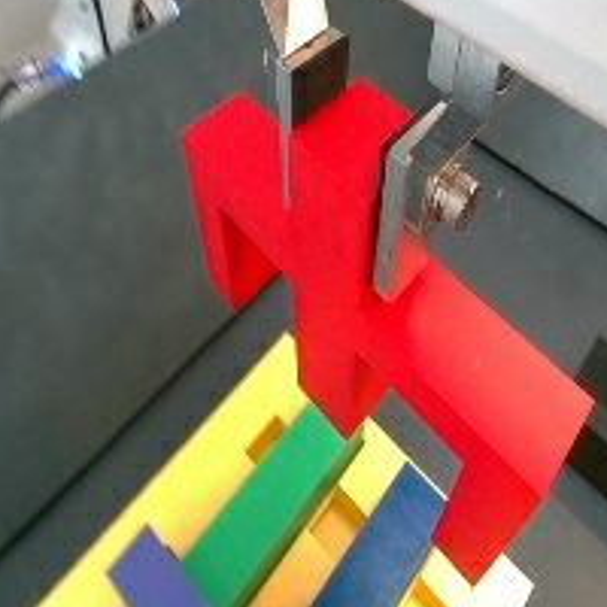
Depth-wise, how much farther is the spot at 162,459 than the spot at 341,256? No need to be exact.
26 centimetres
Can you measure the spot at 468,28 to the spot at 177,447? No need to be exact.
39 centimetres
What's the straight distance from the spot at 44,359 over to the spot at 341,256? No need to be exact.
33 centimetres
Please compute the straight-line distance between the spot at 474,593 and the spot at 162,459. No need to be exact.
26 centimetres
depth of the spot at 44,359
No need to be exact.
39 centimetres
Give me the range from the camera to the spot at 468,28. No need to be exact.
7 centimetres
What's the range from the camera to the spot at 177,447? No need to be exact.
42 centimetres
